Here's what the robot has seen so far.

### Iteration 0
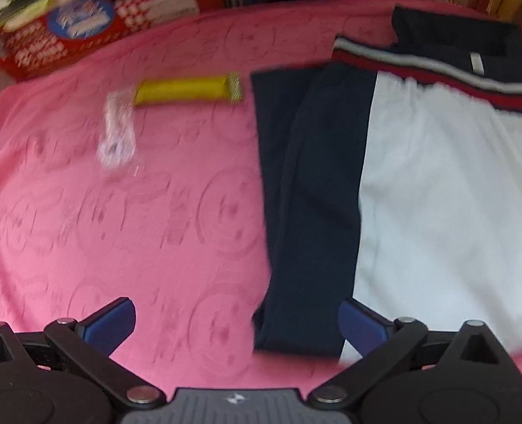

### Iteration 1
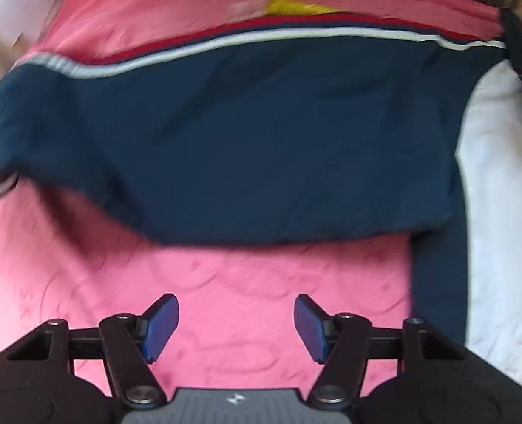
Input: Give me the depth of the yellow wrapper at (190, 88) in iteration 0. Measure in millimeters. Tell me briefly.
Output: It's 264 mm away.
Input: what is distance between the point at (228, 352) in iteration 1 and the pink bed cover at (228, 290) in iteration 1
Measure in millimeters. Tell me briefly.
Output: Close to 35 mm.
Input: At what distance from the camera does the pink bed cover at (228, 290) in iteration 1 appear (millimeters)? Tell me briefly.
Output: Its depth is about 174 mm.
